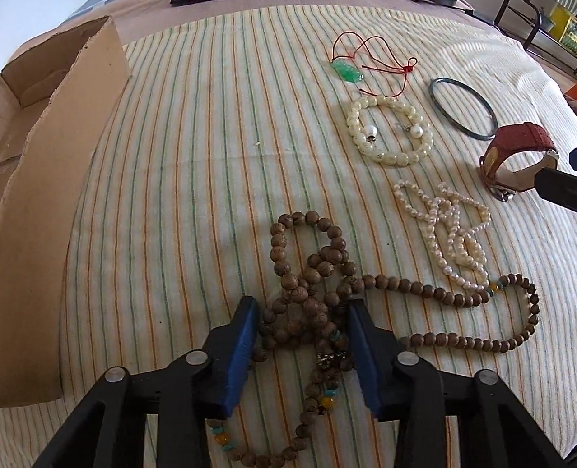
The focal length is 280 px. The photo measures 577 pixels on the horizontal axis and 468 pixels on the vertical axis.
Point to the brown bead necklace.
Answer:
(313, 294)

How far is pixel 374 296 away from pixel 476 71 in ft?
0.89

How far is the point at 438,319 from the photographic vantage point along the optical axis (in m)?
0.12

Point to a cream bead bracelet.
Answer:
[389, 131]

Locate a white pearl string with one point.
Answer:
(448, 231)

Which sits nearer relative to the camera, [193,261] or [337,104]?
[193,261]

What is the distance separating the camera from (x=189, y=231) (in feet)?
0.43

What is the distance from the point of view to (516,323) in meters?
0.11

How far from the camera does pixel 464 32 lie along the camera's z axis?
0.824ft

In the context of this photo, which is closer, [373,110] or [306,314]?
[306,314]

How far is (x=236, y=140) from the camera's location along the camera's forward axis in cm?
15.1

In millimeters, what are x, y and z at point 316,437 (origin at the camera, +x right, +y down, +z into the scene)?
(11, 88, 96)

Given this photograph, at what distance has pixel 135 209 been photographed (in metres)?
0.13

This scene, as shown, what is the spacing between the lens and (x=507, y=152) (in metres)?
0.12

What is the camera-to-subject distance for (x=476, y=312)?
4.63 inches

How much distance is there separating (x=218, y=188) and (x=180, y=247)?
1.42 inches

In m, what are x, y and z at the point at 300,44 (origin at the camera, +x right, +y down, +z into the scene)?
(0.008, -0.162, 0.198)

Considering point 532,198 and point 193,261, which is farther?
point 532,198

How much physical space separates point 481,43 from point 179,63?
0.37 metres

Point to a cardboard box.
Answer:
(28, 204)

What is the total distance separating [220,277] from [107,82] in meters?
0.16
